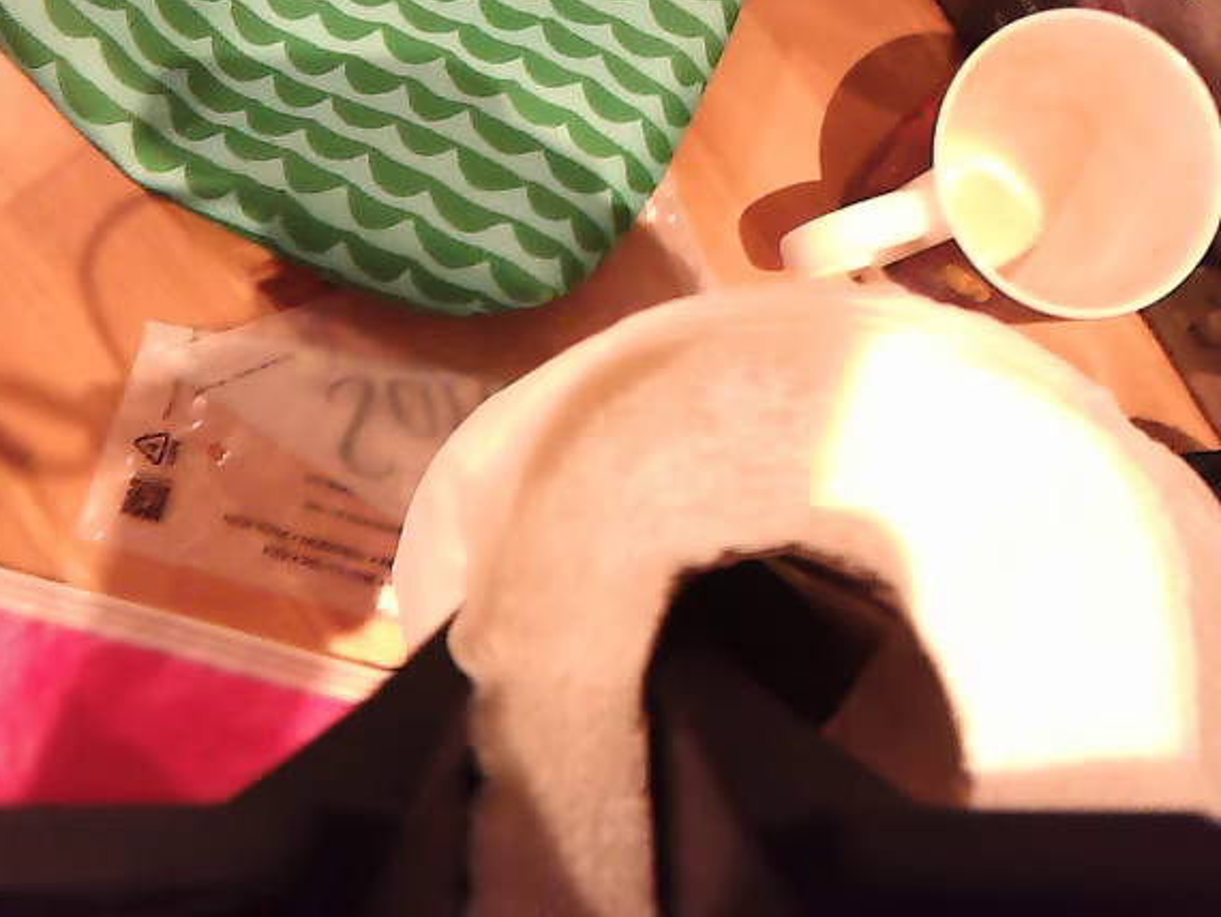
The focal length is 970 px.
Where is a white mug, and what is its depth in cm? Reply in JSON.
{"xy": [1072, 155], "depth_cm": 29.7}
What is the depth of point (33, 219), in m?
0.301
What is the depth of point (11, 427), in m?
0.298
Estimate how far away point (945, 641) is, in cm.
9.5
